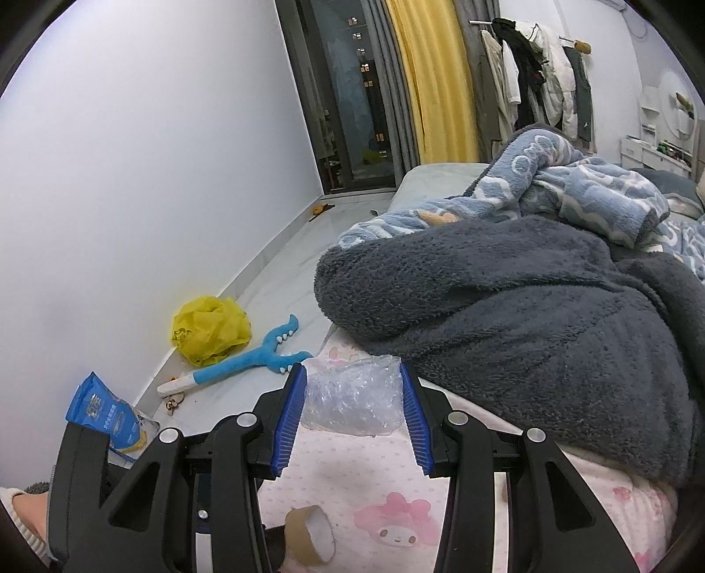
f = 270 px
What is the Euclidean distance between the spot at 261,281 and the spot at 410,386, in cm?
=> Approximately 145.5 centimetres.
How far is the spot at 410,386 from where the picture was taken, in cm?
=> Roughly 10.0 centimetres from the viewpoint.
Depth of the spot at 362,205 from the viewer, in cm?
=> Close to 205.2 centimetres.
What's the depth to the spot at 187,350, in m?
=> Roughly 0.912 metres.
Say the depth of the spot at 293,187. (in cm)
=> Close to 185.8 centimetres.
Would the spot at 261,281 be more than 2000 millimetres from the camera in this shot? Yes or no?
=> no
